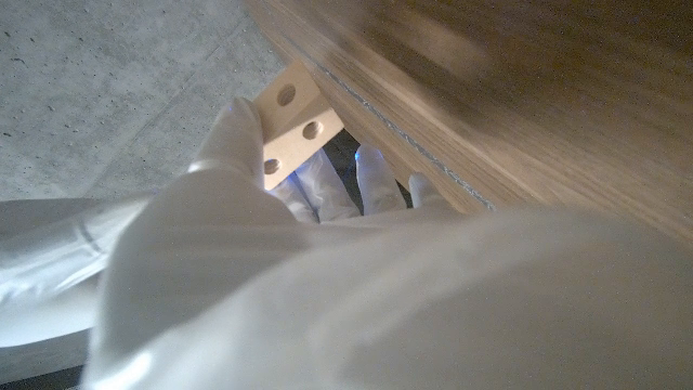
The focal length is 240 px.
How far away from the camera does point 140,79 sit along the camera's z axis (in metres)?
0.59

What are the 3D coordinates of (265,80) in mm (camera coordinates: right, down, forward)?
(-244, -357, 784)

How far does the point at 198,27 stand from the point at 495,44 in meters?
0.71

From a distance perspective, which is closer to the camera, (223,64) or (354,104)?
(354,104)

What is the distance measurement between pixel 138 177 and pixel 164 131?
0.537 feet

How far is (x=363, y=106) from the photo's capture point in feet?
1.23

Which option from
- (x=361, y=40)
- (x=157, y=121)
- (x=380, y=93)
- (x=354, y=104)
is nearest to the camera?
(x=361, y=40)

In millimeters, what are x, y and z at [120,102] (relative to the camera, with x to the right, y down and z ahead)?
(-543, -222, 597)

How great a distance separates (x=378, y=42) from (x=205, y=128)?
2.402 feet

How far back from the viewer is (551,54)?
10.3 centimetres

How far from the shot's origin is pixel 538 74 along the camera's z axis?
4.45 inches

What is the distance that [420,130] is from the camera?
265mm

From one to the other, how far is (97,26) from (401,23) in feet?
2.18

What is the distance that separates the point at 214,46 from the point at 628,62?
2.552ft

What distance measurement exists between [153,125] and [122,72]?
13.7 centimetres

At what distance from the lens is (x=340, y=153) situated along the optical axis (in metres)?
0.67

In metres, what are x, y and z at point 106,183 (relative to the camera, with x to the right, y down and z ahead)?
(-0.675, -0.045, 0.697)

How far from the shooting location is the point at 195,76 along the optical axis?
0.66m

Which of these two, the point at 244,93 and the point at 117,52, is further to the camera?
the point at 244,93

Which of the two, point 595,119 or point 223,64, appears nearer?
point 595,119

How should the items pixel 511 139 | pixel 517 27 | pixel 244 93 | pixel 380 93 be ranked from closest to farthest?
pixel 517 27 < pixel 511 139 < pixel 380 93 < pixel 244 93

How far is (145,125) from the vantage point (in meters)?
0.66

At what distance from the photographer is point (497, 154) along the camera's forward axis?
0.596 feet
